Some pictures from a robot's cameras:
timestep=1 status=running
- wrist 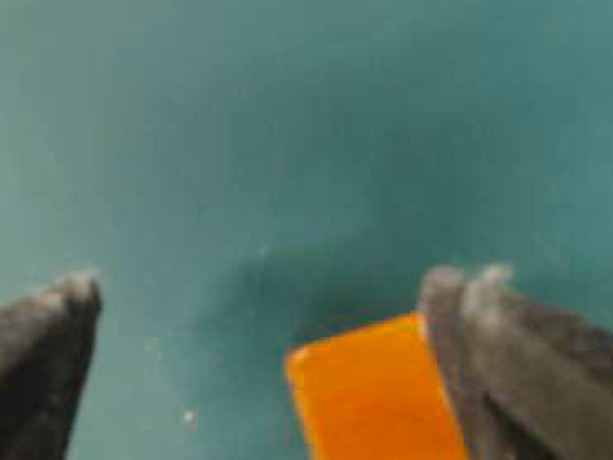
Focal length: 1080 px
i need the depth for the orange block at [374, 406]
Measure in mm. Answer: Maybe 155 mm.
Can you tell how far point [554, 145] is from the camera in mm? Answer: The camera is 182 mm from point [554, 145].
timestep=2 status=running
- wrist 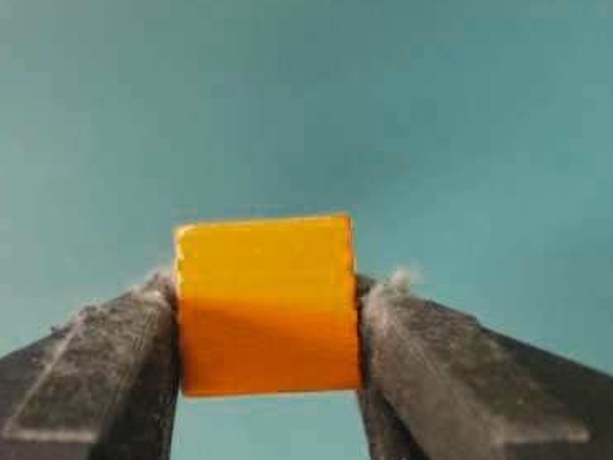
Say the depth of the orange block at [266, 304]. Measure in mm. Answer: Around 131 mm.
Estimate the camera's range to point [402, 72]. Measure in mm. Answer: 251 mm, roughly.
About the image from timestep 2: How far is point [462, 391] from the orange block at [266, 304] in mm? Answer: About 34 mm apart.
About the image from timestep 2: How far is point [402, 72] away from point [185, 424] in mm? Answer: The distance is about 94 mm.
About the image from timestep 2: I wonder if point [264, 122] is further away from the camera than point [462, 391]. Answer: yes
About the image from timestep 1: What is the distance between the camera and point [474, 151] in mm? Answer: Close to 181 mm.
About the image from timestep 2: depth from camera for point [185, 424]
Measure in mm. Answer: Roughly 241 mm from the viewpoint.
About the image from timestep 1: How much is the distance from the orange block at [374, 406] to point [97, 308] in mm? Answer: roughly 44 mm
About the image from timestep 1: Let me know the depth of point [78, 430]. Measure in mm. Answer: Close to 174 mm.
